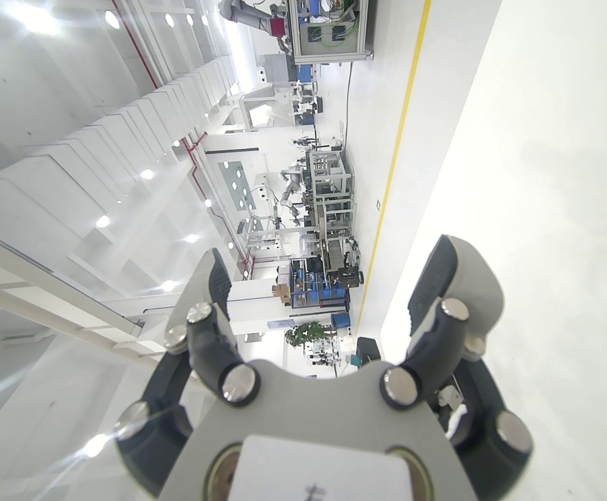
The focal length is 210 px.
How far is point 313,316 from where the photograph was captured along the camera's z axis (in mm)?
5800

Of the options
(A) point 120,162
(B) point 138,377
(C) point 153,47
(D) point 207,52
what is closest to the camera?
(A) point 120,162

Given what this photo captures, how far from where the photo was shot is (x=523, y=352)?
9.43 inches

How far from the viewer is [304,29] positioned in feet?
7.589

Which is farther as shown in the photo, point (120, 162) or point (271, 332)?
point (271, 332)

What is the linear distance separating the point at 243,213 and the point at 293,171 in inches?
124.78

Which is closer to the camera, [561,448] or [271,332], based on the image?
[561,448]

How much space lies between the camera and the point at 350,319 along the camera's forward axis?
5515mm

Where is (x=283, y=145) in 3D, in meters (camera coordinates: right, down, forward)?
(-1.117, -2.579, 6.124)

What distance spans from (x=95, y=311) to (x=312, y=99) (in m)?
6.803

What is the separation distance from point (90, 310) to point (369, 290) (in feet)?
14.979

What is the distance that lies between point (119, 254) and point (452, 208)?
14.908 ft

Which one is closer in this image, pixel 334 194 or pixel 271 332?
pixel 334 194

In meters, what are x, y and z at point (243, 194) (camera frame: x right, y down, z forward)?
(-2.480, -1.240, 6.641)

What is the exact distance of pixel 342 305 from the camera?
5.655 metres

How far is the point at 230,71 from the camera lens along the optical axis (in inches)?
222.91

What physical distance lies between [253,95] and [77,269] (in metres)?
5.362

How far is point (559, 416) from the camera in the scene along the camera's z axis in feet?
0.671

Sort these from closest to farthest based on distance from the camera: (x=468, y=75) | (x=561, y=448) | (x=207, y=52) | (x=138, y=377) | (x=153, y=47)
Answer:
(x=561, y=448) < (x=468, y=75) < (x=153, y=47) < (x=138, y=377) < (x=207, y=52)

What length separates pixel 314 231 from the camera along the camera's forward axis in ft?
16.266

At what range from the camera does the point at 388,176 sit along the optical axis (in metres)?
2.361

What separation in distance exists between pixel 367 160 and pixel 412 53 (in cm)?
145.2

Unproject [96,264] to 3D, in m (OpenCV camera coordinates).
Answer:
(-3.356, 0.446, 3.154)
